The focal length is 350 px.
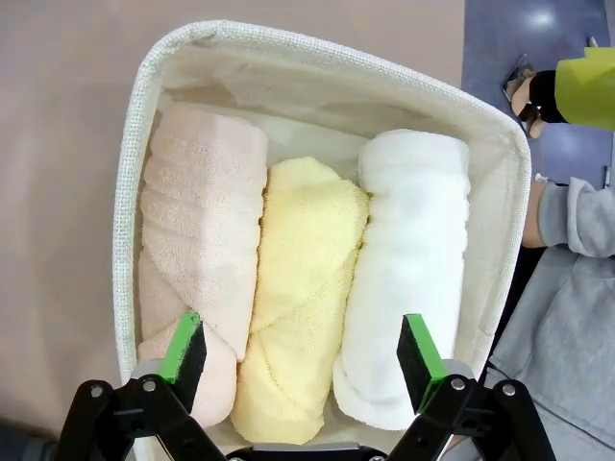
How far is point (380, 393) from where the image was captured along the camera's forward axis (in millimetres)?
211

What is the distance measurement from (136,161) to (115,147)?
0.140 m

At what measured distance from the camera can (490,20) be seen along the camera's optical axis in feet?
4.160

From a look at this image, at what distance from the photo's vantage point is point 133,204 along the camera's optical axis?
11.9cm

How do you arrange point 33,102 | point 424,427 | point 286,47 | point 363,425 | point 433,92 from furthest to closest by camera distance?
point 363,425, point 33,102, point 433,92, point 286,47, point 424,427

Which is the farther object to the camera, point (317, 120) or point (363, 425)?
point (363, 425)

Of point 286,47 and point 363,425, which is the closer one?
point 286,47

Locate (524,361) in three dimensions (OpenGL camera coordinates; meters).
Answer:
(0.301, -0.173, -0.398)

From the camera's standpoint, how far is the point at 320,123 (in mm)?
263

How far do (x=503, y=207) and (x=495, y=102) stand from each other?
1.515m

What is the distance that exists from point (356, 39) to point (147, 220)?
22.6cm

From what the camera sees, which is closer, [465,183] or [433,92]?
[433,92]

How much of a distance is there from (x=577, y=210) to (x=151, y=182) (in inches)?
18.50

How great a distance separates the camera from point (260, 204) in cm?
21.2

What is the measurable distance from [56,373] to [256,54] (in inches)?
11.98

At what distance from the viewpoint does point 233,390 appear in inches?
8.99

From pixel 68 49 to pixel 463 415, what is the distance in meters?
0.320

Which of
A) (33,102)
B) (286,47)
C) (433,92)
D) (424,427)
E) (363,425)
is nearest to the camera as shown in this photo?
(424,427)

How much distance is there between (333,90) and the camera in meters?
0.188

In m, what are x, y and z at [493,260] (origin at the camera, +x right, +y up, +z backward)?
(0.121, -0.015, -0.206)

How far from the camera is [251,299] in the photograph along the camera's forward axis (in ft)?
0.718

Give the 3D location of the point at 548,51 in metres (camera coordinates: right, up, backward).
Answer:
(1.373, 1.065, -1.442)

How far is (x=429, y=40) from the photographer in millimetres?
292
